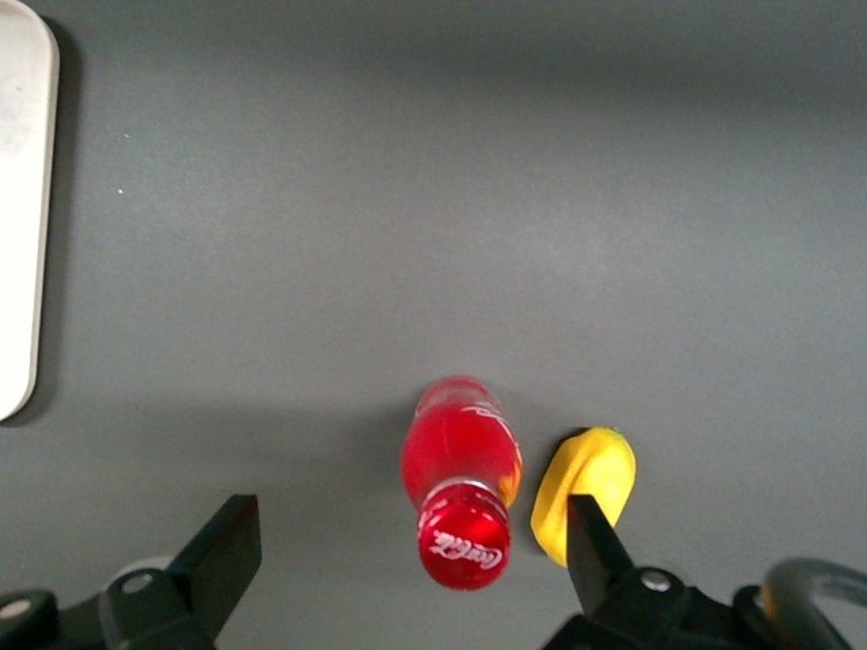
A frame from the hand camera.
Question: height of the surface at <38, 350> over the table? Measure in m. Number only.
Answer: 0.000

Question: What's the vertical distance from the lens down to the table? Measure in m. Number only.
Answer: 0.331

